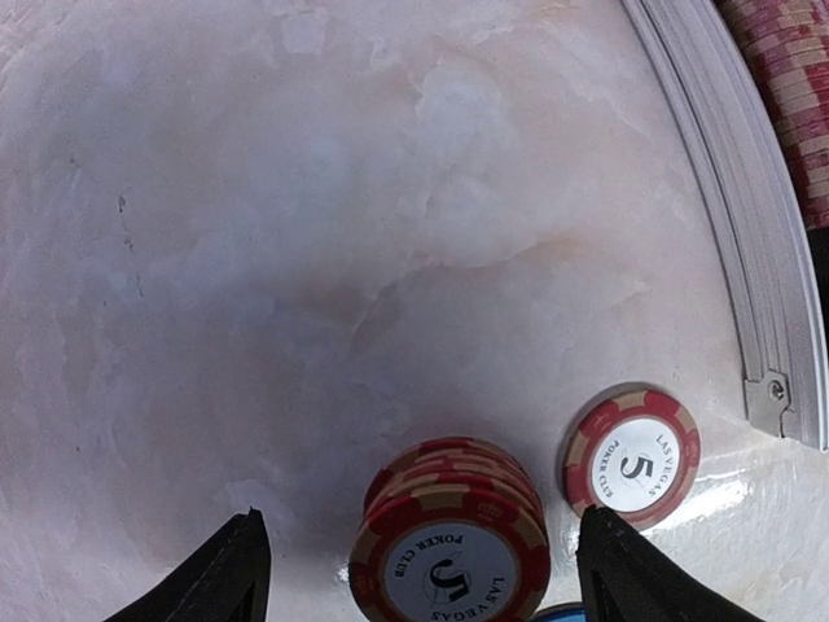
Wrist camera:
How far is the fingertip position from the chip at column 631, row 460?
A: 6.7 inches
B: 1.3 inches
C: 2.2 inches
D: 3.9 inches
C
